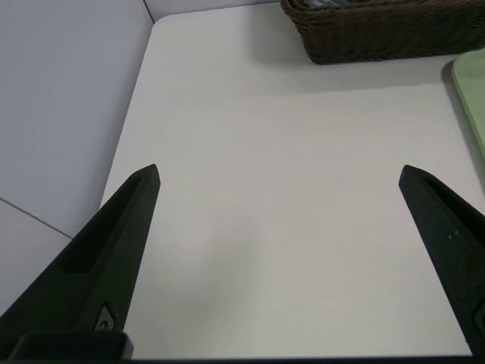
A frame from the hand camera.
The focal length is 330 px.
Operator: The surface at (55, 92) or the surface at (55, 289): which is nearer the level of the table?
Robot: The surface at (55, 92)
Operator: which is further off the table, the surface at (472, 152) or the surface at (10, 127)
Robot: The surface at (10, 127)
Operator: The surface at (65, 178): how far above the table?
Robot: ~46 mm
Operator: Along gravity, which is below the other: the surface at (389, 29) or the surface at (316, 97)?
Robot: The surface at (316, 97)
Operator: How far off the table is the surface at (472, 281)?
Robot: ~220 mm
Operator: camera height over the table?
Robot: ~311 mm
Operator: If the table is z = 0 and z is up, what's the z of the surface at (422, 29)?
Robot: ~53 mm
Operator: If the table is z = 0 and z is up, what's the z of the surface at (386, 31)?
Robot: ~54 mm
